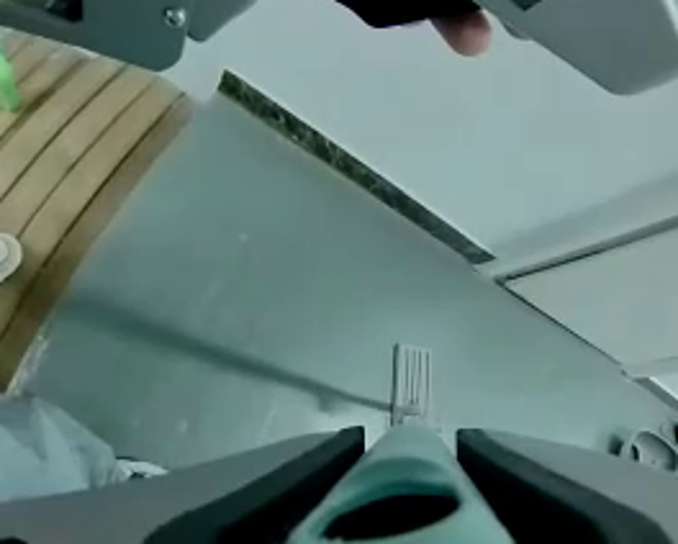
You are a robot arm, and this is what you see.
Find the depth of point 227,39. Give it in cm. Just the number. 88.5
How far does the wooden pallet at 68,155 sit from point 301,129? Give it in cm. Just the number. 62.1
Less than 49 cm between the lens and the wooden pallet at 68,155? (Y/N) N
